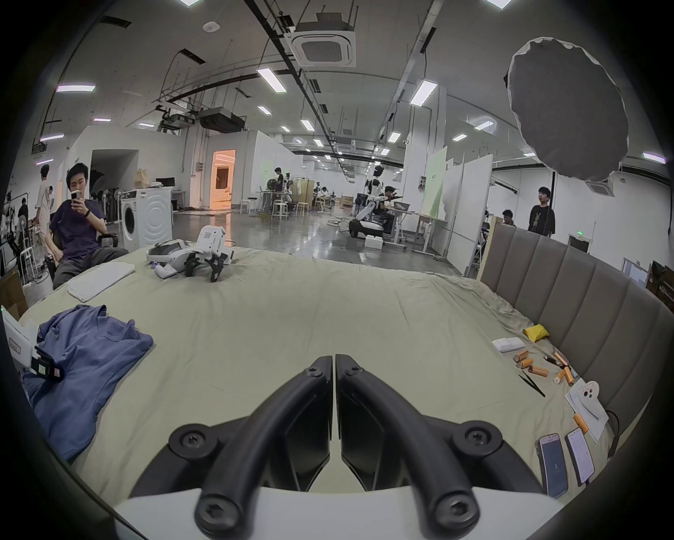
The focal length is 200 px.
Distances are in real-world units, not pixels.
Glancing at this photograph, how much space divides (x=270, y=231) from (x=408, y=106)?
5590 millimetres

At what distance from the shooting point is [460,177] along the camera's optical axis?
2.723m

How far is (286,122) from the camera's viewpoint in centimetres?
584.5

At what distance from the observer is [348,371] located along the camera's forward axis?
80mm

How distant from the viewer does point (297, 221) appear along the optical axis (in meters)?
5.054

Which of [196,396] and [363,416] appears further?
[196,396]

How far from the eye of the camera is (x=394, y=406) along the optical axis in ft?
0.190

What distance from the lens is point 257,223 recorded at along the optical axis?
14.479 ft

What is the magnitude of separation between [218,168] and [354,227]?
19.097 feet

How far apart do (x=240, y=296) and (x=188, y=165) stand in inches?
297.84

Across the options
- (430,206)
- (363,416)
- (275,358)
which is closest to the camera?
(363,416)

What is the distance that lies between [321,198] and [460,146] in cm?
533.3

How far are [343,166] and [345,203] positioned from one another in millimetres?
1336

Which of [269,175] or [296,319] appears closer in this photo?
[296,319]

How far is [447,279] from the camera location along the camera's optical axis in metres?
0.914

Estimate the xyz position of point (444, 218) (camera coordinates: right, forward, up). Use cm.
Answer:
(194.2, 321.7, 94.6)

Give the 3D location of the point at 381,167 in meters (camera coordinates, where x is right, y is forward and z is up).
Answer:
(0.882, 3.572, 2.040)

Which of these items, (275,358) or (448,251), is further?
(448,251)

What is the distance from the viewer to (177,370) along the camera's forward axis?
26.3 centimetres

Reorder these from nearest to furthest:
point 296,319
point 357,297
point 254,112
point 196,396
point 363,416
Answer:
1. point 363,416
2. point 196,396
3. point 296,319
4. point 357,297
5. point 254,112

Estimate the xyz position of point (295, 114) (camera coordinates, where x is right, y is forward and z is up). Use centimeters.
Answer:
(-145.4, 549.4, 545.3)

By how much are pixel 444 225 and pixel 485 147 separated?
5.291 metres

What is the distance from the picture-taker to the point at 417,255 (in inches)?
135.47
